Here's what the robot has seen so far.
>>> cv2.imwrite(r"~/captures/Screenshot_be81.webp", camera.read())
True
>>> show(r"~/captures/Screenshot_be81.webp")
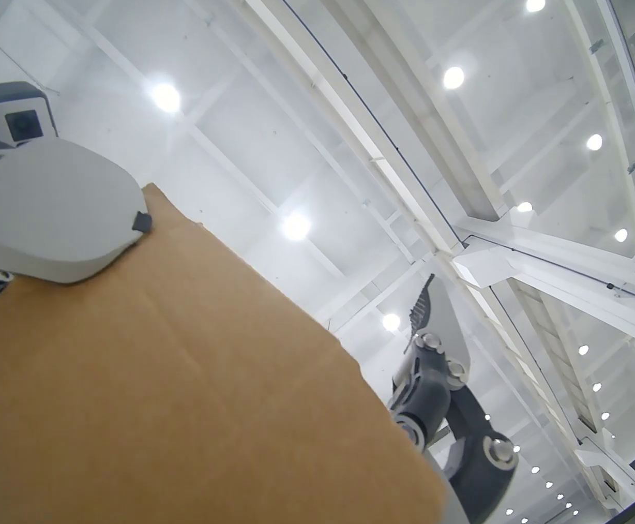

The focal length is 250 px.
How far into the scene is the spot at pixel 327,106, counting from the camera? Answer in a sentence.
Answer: The depth is 5.23 meters.
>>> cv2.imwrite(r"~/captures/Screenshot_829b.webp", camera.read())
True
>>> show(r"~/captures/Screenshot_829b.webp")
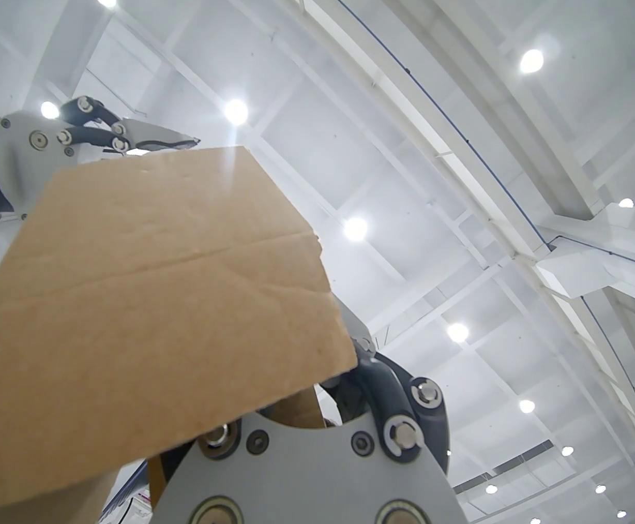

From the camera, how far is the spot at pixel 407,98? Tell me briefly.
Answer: Estimated at 4.29 meters.
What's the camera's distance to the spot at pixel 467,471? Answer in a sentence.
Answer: I'd estimate 7.17 meters.
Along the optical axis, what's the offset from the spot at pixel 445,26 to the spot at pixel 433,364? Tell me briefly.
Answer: 2.62 meters, approximately.
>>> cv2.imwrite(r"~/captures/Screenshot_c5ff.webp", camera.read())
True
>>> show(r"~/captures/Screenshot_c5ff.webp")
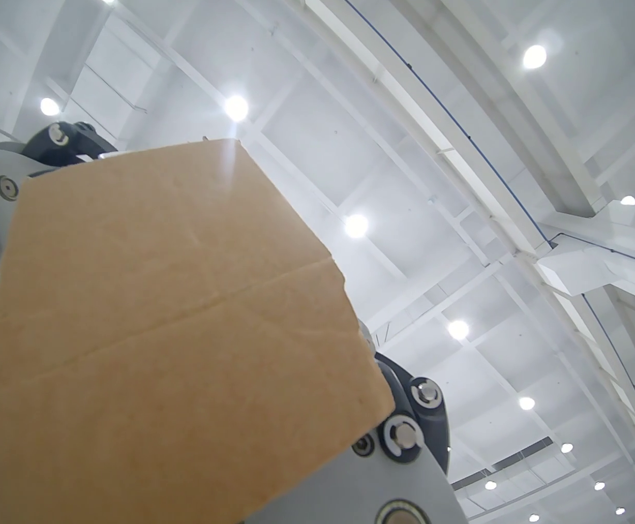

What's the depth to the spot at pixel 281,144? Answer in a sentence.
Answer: That's 6.34 meters.
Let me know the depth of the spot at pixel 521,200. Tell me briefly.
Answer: Somewhere near 5.21 meters.
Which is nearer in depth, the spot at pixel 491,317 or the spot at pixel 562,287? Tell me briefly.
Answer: Closer: the spot at pixel 562,287
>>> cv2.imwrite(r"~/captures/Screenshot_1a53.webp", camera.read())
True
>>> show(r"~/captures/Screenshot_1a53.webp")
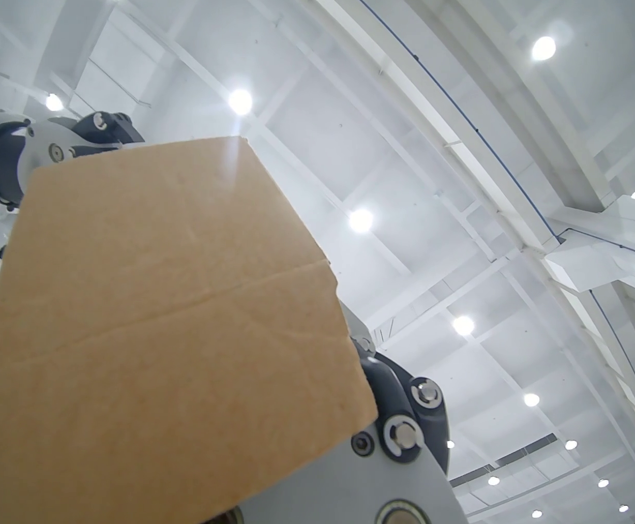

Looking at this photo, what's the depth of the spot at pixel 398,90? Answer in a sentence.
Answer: The camera is 4.90 meters from the spot at pixel 398,90.
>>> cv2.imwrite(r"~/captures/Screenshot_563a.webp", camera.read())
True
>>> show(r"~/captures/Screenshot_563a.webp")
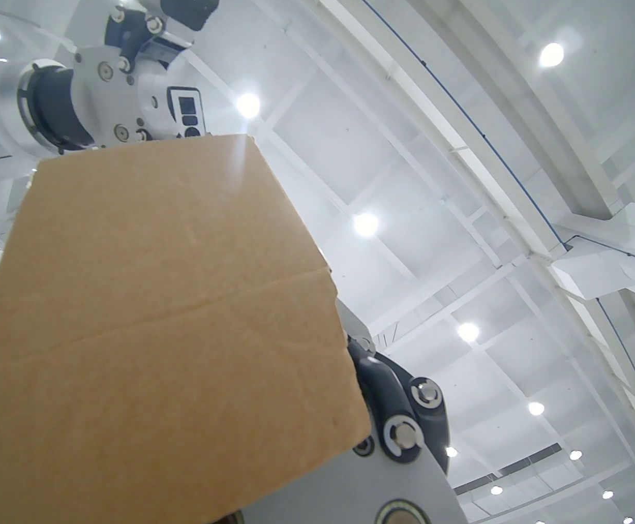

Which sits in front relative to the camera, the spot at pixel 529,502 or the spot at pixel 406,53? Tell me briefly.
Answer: The spot at pixel 406,53, it seems.
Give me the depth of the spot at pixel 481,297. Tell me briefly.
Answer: 5.93 meters or so.
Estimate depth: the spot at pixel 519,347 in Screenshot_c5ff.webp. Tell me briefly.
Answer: 6.06 meters from the camera.
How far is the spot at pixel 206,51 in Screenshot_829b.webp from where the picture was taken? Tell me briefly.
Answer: Depth: 5.77 meters.
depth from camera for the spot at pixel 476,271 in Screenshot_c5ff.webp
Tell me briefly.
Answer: Roughly 5.92 meters.
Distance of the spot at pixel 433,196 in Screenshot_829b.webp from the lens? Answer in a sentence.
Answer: The depth is 5.92 meters.
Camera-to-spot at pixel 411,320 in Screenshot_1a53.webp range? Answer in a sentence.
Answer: The camera is 6.57 meters from the spot at pixel 411,320 in Screenshot_1a53.webp.
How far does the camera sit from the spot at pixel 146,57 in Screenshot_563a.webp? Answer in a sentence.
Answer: I'd estimate 0.15 meters.
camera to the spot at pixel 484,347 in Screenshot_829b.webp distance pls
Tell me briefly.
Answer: Approximately 6.24 meters.
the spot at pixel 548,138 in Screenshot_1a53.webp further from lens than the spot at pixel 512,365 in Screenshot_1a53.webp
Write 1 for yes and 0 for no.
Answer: 0
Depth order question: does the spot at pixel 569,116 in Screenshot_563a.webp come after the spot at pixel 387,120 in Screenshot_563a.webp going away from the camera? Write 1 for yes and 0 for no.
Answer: 0
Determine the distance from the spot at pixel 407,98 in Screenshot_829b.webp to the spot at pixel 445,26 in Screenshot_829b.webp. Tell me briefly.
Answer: Best guess: 1.30 meters.
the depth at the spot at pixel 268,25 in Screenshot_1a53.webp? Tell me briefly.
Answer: Depth: 5.45 meters.
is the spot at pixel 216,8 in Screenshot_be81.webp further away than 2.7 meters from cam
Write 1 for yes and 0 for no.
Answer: 1
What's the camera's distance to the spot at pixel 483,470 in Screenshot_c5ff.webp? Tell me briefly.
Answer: Looks like 7.16 meters.
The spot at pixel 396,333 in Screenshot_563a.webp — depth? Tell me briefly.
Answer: About 6.71 meters.
